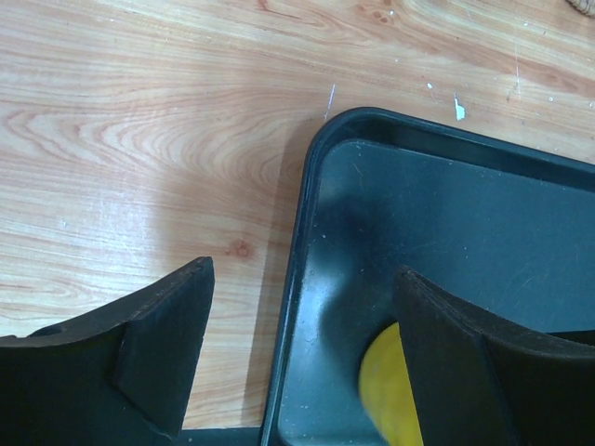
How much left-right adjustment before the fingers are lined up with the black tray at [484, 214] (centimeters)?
Maybe 13.0 cm right.
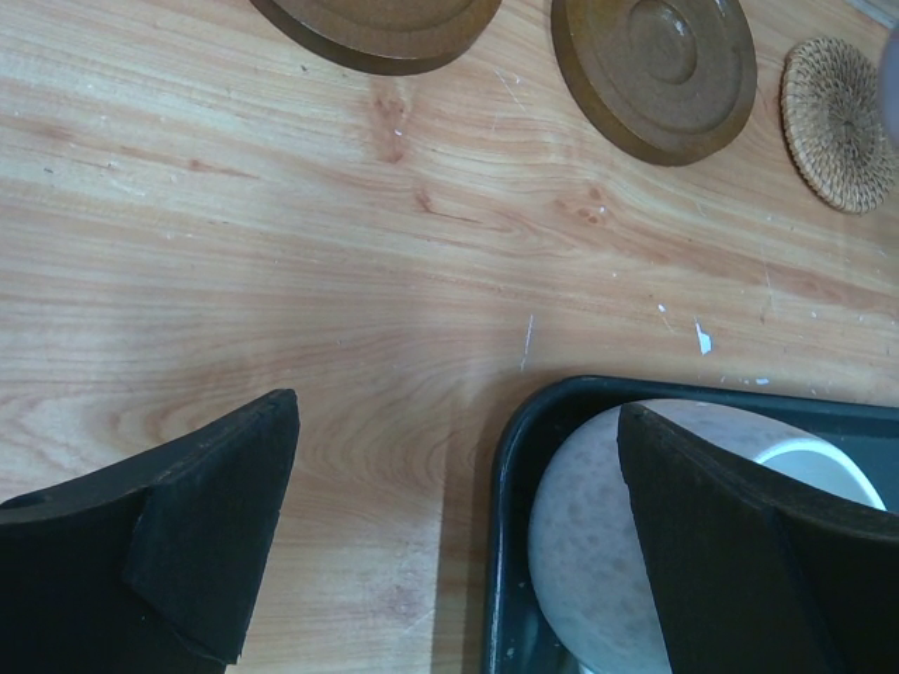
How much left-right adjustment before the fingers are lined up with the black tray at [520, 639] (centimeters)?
Maybe 2.3 cm right.
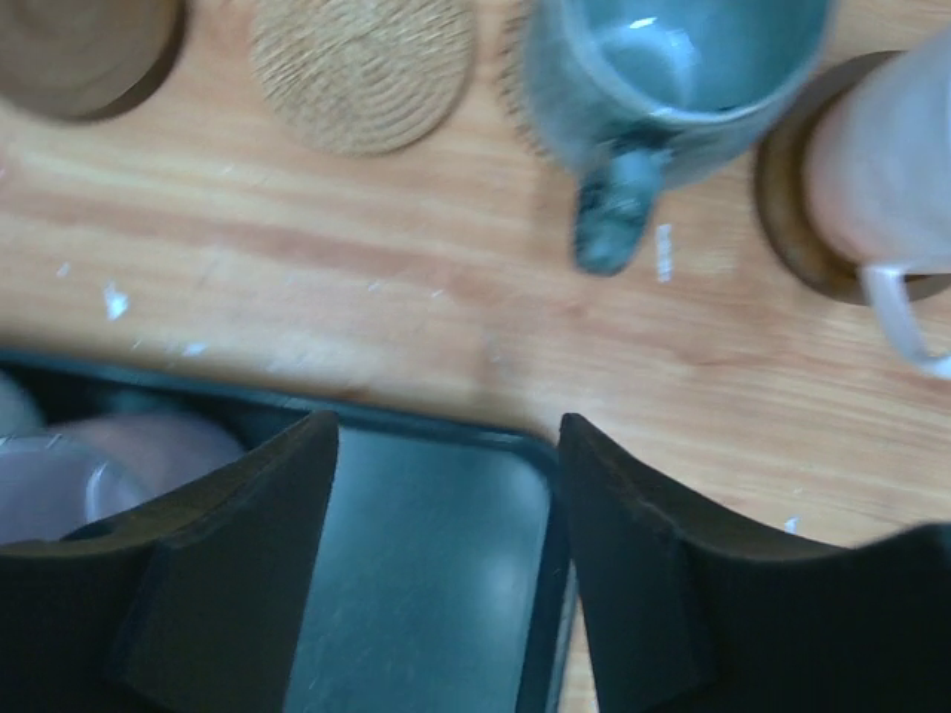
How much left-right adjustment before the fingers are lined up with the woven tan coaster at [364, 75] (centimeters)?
Maybe 4.0 cm left.
